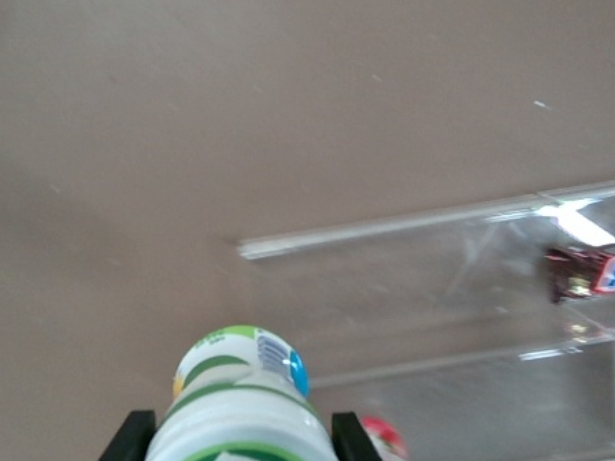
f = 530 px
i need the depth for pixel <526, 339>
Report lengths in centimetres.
About 42.3 cm.
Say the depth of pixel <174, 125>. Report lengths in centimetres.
About 38.5 cm.
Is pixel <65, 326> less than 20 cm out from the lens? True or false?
False.
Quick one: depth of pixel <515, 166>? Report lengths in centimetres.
About 40.6 cm.
